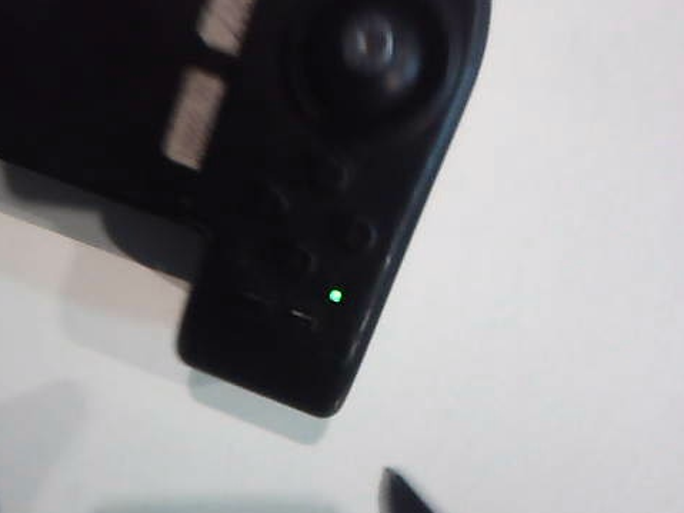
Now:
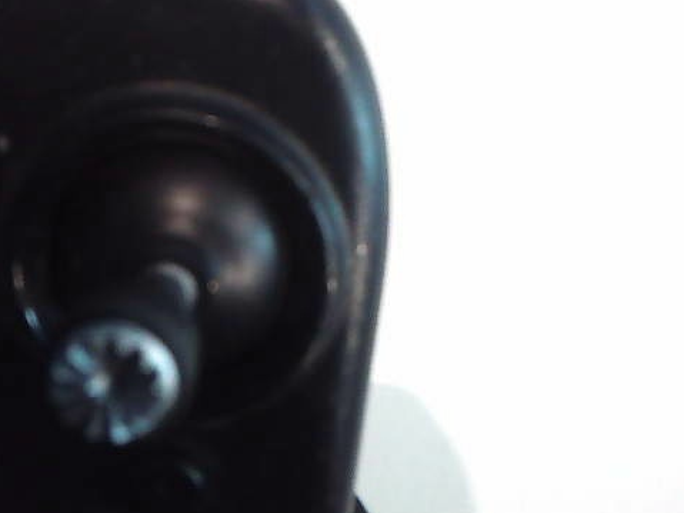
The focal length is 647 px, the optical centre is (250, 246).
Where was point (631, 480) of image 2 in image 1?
[636, 364]
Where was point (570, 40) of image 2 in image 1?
[665, 42]
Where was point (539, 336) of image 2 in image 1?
[597, 237]
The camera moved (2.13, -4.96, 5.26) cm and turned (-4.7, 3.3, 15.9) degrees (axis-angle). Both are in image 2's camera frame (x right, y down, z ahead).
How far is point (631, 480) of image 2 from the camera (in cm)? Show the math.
Same point in image 1: (636, 364)
Lens distortion: small
Without the rotation = (636, 364) rotated by (4.7, -3.3, -15.9) degrees = (595, 207)
Shift in y = 207 − 480 = -273 px
Pixels from centre = 207 − 246 = -39 px
Depth = (focal length × move down − pixels from centre × move ahead) ÷ shift = (647 × (-4.96) − (-39) × 5.26) ÷ (-273) = (-3209.12 − (-205.14)) ÷ (-273) = -3003.98 ÷ (-273) = 11.0 cm
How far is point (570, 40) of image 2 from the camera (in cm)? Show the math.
Same point in image 1: (665, 42)
Lens distortion: small
Without the rotation = (665, 42) rotated by (4.7, -3.3, -15.9) degrees = (550, -113)
Shift in y = -113 − 40 = -153 px
Pixels from centre = -113 − 246 = -359 px
Depth = (focal length × move down − pixels from centre × move ahead) ÷ shift = (647 × (-4.96) − (-359) × 5.26) ÷ (-153) = (-3209.12 − (-1888.34)) ÷ (-153) = -1320.78 ÷ (-153) = 8.6 cm
